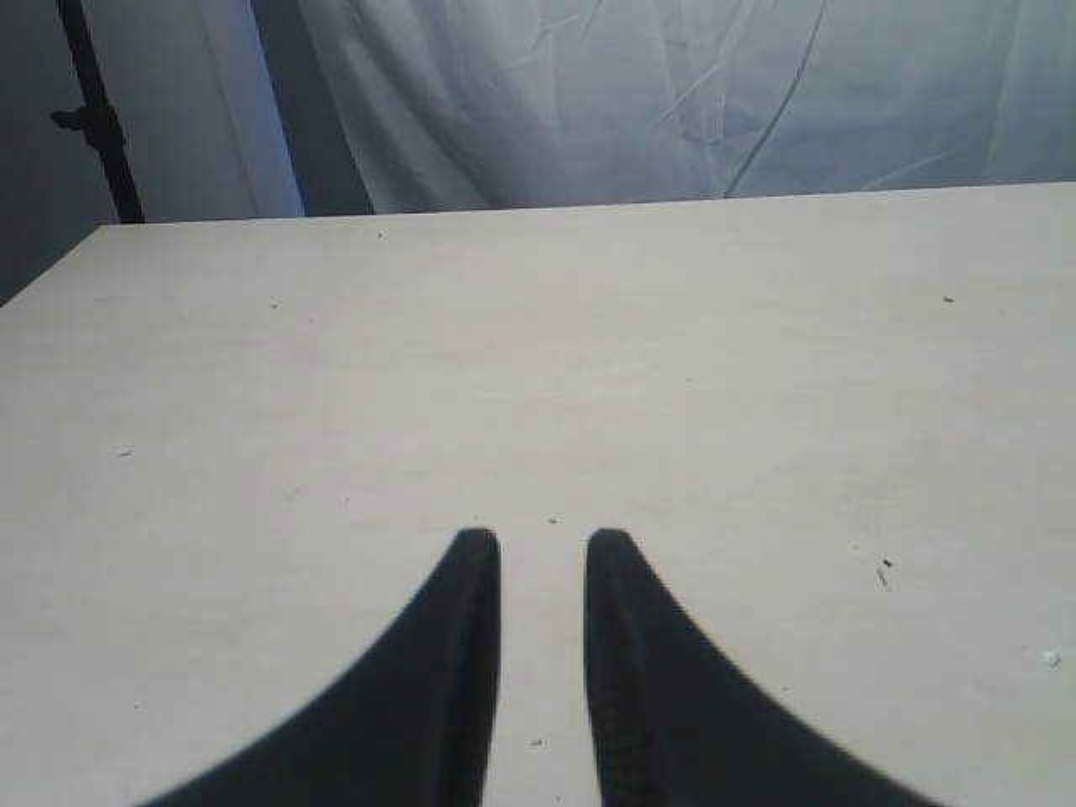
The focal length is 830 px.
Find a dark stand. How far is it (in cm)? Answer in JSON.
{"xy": [91, 120], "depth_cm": 69.8}
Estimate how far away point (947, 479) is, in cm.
36.5
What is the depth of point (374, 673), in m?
0.079
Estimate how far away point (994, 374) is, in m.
0.428
